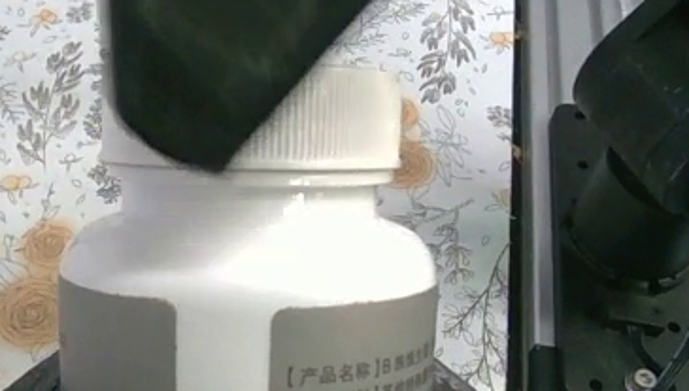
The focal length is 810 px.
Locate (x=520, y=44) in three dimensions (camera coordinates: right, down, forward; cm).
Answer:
(11.8, -10.3, 58.2)

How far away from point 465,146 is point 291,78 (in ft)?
1.404

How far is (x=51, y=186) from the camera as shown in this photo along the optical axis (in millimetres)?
442

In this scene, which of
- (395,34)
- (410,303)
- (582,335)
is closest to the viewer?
(410,303)

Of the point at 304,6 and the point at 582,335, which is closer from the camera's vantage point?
the point at 304,6

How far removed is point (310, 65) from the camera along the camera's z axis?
74 mm

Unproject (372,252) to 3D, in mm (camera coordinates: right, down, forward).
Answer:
(3, 6, 92)

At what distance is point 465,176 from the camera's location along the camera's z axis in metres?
0.478

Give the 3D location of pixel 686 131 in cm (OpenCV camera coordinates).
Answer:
(13.0, -2.4, 33.0)

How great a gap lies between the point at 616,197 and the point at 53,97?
32.4 centimetres

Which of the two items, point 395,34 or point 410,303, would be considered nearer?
point 410,303

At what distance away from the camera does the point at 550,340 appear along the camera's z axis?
40.9cm

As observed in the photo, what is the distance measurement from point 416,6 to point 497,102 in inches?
3.98

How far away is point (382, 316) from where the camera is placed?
9.1 centimetres

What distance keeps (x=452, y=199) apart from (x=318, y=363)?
15.14 inches

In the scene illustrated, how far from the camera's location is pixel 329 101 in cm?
9.1

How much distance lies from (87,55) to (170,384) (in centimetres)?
46.6

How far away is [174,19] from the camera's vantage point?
70 mm

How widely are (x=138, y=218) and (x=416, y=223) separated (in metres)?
0.369

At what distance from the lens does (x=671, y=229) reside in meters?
0.392

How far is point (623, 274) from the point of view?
42.0 cm

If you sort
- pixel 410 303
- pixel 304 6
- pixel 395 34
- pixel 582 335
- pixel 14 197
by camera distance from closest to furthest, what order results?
pixel 304 6, pixel 410 303, pixel 582 335, pixel 14 197, pixel 395 34

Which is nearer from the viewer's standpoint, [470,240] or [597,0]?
[470,240]
